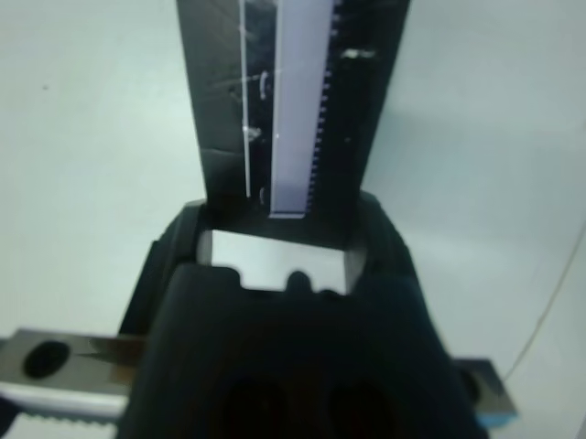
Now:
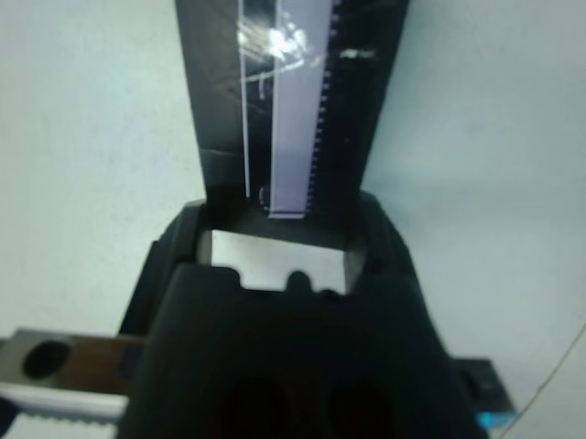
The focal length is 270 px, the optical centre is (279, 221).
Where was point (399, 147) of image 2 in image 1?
[423, 98]
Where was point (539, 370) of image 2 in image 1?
[542, 301]
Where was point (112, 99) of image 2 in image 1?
hidden
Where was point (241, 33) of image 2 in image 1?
moved
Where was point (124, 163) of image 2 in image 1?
hidden
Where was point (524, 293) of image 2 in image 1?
[521, 222]
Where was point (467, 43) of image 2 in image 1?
[469, 34]
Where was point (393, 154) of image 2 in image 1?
[418, 102]
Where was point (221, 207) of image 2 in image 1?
on the gripper
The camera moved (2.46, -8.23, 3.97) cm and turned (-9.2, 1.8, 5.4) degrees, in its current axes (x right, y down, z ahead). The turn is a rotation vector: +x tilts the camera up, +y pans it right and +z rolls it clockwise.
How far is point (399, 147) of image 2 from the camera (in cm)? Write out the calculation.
Match in image 1: (423, 98)
Lens distortion: small
Corrected for the turn = (423, 98) rotated by (9.2, -1.8, -5.4) degrees = (410, 29)
Disparity in y = 29 - 147 = -118 px
Pixels from centre = 29 - 221 = -192 px
Depth = (focal length × move down - pixels from centre × move ahead) / disparity = (270 × (-8.23) - (-192) × 3.97) / (-118) = (-2222.1 - (-762.24)) / (-118) = -1459.86 / (-118) = 12.4 cm
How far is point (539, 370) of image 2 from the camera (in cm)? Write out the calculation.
Match in image 1: (542, 301)
Lens distortion: too large to triangulate
Depth by eye ≈ 15.7 cm
